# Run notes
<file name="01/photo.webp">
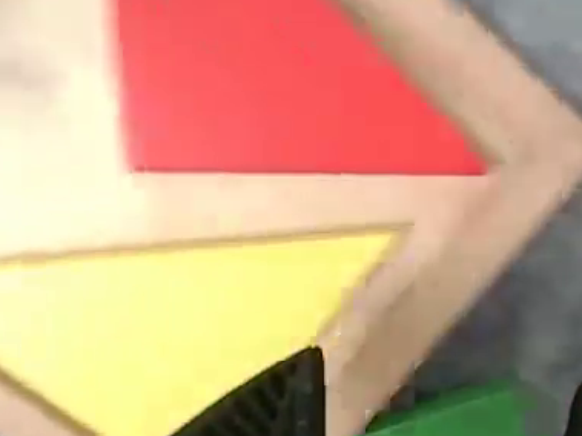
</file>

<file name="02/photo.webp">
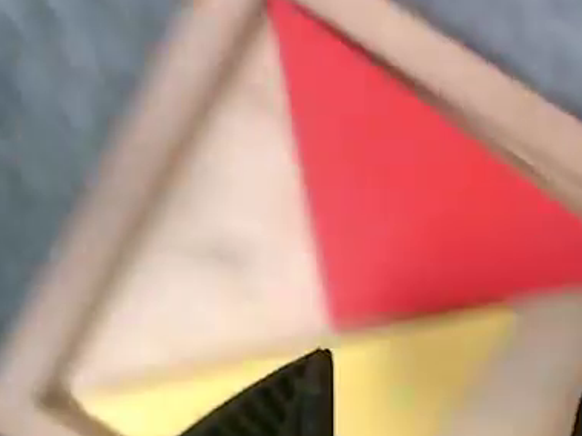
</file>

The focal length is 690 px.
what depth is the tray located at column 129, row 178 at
16.0 cm.
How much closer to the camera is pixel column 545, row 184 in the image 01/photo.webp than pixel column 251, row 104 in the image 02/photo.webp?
2.6 cm.
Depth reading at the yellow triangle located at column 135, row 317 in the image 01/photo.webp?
14.7 cm.
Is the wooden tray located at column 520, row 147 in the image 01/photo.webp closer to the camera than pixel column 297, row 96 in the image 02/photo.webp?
Yes.
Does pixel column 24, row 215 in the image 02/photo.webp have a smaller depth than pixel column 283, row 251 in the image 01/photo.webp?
No.
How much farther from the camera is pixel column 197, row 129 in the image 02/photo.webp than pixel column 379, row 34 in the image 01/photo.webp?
2.6 cm.
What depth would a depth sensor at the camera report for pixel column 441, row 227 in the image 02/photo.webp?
14.7 cm.
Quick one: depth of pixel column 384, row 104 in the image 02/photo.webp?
14.8 cm.
